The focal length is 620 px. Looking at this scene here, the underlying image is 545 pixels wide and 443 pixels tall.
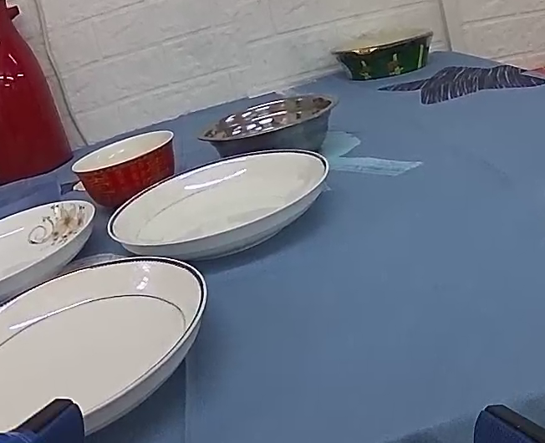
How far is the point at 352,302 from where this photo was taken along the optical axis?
1.105 ft

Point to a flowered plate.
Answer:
[7,255]

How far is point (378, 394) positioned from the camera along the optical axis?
260mm

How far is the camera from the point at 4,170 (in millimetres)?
933

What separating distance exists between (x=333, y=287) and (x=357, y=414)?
11.5cm

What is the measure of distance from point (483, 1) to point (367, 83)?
1.094 ft

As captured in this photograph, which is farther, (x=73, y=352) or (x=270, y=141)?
(x=270, y=141)

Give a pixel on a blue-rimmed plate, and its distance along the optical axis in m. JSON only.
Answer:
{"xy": [65, 349], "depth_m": 0.355}

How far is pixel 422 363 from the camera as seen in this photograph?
27.1 centimetres

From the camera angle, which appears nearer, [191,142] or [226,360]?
[226,360]

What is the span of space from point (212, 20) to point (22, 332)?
75.0 centimetres

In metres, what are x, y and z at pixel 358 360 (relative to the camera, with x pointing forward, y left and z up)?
(0.287, -0.040, -0.065)

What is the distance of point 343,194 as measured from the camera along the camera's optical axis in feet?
1.620

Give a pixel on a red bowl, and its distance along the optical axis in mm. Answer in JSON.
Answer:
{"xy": [125, 167], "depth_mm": 570}

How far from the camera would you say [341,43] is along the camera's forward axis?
1043 mm

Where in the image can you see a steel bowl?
[272, 125]

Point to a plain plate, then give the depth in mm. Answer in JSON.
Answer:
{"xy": [220, 205], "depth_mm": 521}

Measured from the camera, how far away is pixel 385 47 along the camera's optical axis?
2.924 ft

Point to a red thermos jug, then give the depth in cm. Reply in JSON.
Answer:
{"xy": [4, 92], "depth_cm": 89.9}

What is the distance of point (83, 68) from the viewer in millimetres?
1009

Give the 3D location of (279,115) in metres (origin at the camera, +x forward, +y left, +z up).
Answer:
(0.657, -0.007, 0.112)

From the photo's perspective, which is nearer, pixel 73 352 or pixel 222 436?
pixel 222 436

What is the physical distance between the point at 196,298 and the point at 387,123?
398 millimetres
